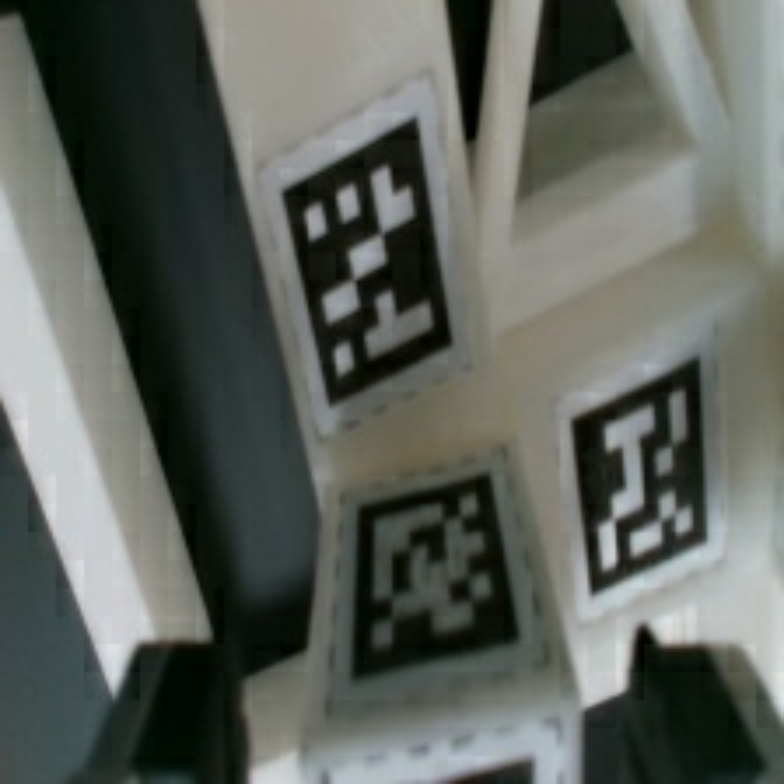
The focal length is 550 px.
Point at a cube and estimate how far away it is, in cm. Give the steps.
Location: (435, 645)
Edge pixels: (316, 616), (554, 616)
Size in pixels = 554 − 316 = 238 px
Real size ≈ 3.0 cm
Depth = focal length × real size ÷ size in pixels = 550 × 3.0 ÷ 238 = 6.9 cm
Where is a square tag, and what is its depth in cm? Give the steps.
Location: (358, 215)
Edge pixels: (283, 272), (452, 244)
Size in pixels = √((452 − 283)² + (272 − 244)²) = 171 px
Real size ≈ 2.4 cm
Depth = focal length × real size ÷ size in pixels = 550 × 2.4 ÷ 171 = 7.7 cm
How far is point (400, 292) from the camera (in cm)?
8.1
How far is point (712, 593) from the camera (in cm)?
9.4
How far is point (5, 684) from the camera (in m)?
0.223
